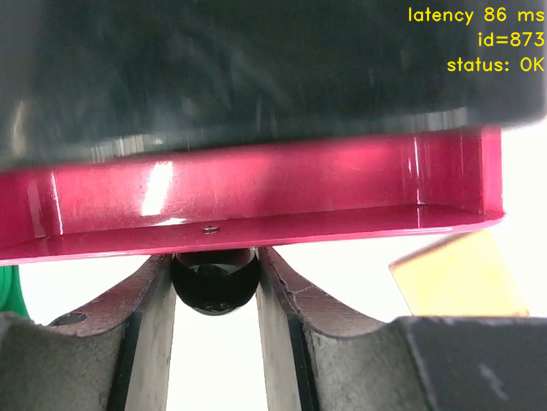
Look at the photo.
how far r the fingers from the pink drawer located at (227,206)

Measured from the fingertips, the pink drawer located at (227,206) is 1.8 cm away.

